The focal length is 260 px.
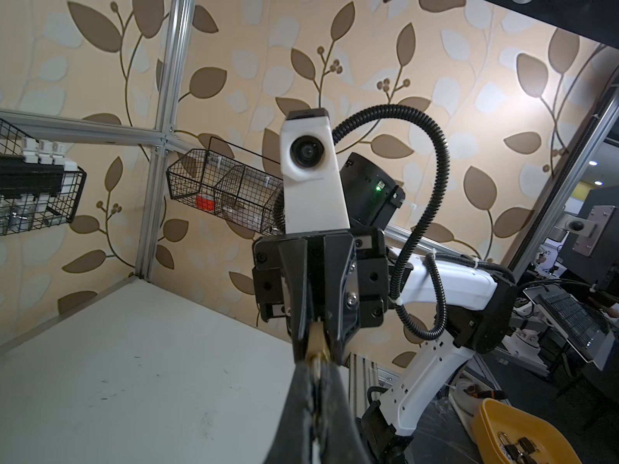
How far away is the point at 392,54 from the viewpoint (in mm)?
622

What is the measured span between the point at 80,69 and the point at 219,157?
1.001 feet

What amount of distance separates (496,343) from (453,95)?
1.728 feet

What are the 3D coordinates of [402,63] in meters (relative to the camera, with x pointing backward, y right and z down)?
(-0.622, 0.229, -0.385)

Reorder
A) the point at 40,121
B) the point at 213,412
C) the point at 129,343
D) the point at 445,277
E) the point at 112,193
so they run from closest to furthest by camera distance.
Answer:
1. the point at 445,277
2. the point at 40,121
3. the point at 213,412
4. the point at 129,343
5. the point at 112,193

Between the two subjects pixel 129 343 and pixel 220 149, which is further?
pixel 220 149

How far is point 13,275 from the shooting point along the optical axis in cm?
52.7

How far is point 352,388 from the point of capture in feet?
2.336

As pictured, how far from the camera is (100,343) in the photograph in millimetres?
599

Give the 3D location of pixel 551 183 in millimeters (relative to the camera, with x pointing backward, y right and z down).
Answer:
(-615, 600, -112)

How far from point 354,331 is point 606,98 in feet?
2.666

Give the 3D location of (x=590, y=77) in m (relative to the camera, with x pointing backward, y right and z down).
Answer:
(-0.559, 0.638, -0.327)

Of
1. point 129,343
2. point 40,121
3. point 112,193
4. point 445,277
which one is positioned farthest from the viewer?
point 112,193

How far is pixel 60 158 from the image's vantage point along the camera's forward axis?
1.200ft

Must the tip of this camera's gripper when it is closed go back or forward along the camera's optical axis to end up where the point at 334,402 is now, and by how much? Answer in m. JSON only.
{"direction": "back", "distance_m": 0.021}

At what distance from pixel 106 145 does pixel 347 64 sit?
60.7cm

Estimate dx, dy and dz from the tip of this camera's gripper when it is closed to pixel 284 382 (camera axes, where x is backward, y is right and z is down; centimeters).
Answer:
(-56.7, -6.5, 30.7)

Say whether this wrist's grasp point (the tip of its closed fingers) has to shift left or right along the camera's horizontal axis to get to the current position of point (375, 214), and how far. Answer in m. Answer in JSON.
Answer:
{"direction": "right", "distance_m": 0.065}

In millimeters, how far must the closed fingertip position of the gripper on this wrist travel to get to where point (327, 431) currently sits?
30

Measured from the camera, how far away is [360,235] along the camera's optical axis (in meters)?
0.201

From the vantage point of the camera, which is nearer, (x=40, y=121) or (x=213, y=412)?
(x=40, y=121)

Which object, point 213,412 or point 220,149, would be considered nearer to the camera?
point 213,412

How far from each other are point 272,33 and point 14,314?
819mm

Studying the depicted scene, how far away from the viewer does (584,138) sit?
56.8cm

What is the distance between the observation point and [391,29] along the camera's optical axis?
611 mm

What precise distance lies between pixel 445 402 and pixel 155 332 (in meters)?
0.845

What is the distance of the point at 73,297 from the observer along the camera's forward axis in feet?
2.212
